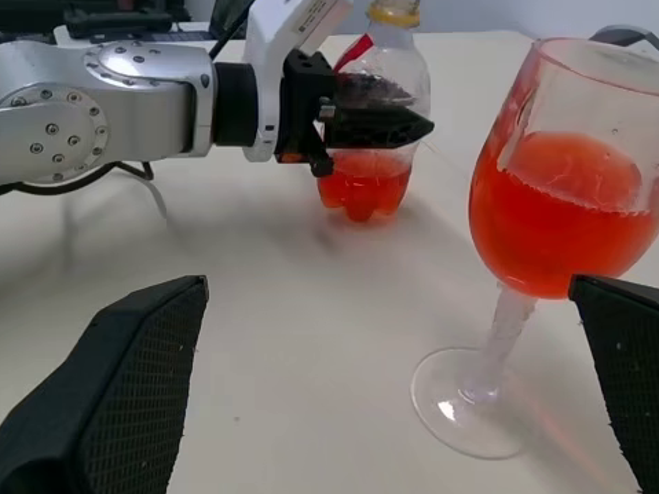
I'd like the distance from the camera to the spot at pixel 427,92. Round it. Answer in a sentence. The spot at pixel 427,92 has a depth from the camera of 34 centimetres.
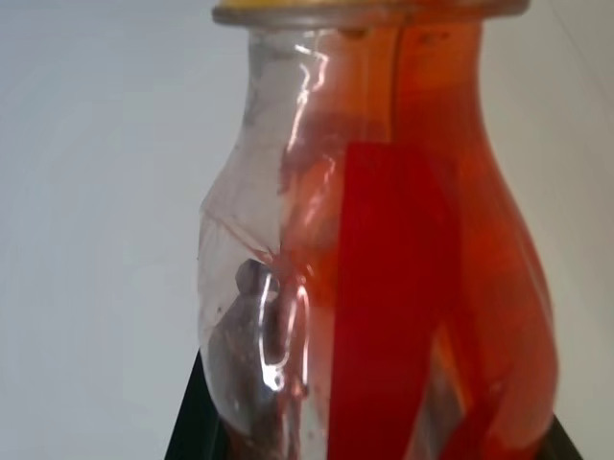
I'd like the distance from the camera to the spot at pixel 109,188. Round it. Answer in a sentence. The spot at pixel 109,188 has a depth from the camera of 36 centimetres.
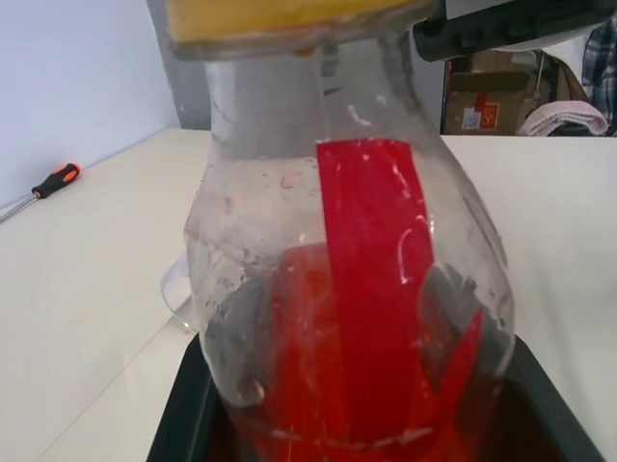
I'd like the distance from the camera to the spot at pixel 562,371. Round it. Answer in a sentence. The spot at pixel 562,371 has a depth from the camera of 23 centimetres.
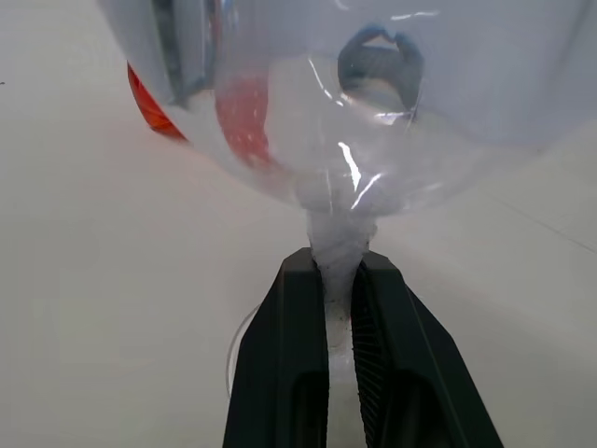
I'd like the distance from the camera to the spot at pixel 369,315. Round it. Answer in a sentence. The spot at pixel 369,315 has a depth from the camera of 7 centimetres.
